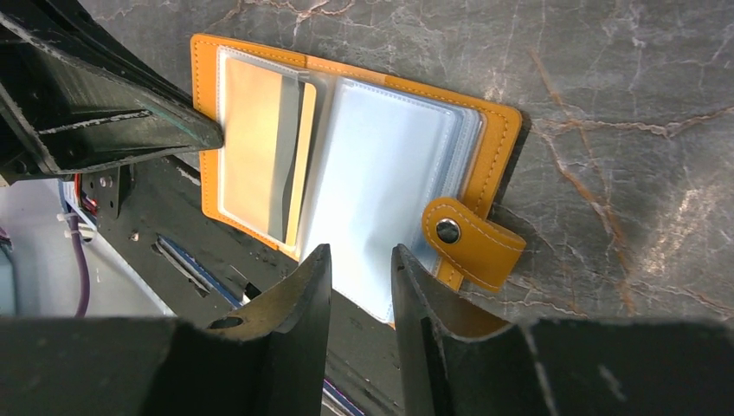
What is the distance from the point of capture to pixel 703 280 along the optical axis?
0.361 feet

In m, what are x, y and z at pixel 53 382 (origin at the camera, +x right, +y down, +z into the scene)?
(-0.026, 0.014, 0.031)

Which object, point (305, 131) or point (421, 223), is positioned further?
point (305, 131)

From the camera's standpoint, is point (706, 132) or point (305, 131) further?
point (305, 131)

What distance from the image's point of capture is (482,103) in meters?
0.13

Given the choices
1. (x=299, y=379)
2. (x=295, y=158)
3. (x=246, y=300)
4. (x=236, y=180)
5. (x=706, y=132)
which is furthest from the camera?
(x=246, y=300)

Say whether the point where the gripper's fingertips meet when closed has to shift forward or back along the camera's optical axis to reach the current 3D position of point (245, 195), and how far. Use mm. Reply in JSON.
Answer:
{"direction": "forward", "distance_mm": 51}

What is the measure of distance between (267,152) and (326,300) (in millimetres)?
87

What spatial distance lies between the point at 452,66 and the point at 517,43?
2.4cm

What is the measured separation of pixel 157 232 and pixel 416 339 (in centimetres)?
27.7

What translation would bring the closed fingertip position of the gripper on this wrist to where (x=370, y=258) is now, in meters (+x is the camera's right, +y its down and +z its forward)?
(0.004, 0.005, 0.017)

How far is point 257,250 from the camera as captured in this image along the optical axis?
229mm

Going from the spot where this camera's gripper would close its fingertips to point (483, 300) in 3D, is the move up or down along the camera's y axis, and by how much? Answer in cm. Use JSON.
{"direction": "down", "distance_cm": 2.0}

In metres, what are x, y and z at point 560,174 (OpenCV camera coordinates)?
(0.067, -0.012, 0.127)

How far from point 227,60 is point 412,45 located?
0.09m

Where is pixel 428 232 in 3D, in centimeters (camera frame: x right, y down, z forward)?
(2.3, 0.9, 13.7)

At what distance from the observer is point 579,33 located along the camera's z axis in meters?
0.12

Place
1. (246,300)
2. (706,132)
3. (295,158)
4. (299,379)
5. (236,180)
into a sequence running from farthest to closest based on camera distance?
(246,300)
(236,180)
(295,158)
(706,132)
(299,379)

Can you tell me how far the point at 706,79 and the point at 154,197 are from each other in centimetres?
32.0

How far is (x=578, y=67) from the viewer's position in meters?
0.12

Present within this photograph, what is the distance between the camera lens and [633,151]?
4.52 inches

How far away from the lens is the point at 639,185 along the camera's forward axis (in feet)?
0.38

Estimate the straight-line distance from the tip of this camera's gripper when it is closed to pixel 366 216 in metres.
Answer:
0.02

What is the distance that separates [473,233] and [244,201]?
0.422 feet

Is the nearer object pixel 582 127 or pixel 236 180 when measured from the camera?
pixel 582 127

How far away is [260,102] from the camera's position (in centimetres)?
17.3

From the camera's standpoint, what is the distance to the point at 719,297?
0.11 meters
